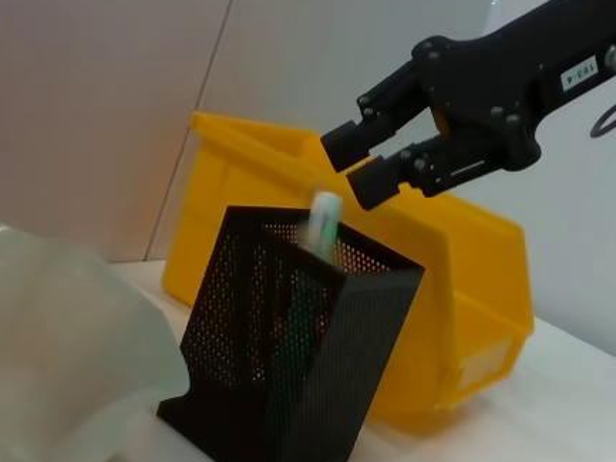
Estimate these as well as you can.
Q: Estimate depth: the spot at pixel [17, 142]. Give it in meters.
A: Depth: 0.490 m.
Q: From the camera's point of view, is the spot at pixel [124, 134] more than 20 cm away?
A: Yes.
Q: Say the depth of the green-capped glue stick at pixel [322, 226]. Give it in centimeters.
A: Depth: 42.6 cm.
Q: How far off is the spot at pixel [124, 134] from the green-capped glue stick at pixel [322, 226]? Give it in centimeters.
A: About 18.4 cm, straight-line.
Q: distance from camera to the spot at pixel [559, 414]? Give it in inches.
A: About 24.5 in from the camera.
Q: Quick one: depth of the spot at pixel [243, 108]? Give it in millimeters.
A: It's roughly 635 mm from the lens.
